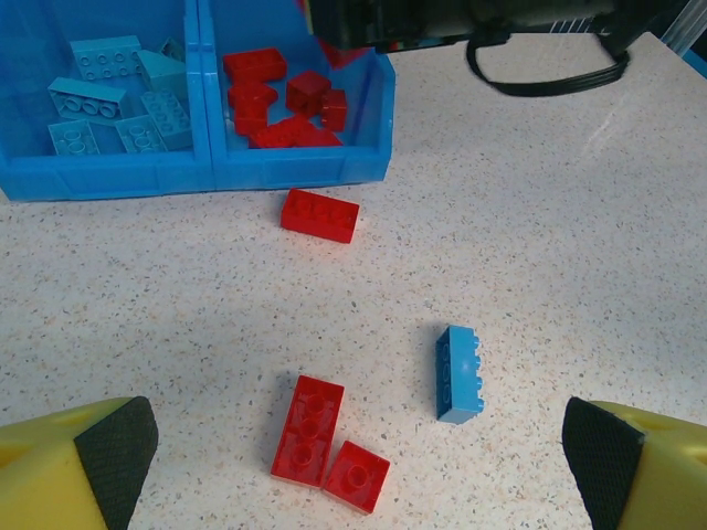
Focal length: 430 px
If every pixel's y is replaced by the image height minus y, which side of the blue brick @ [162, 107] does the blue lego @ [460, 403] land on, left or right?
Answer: Right.
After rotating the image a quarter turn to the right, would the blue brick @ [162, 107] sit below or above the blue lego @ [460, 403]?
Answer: Above.
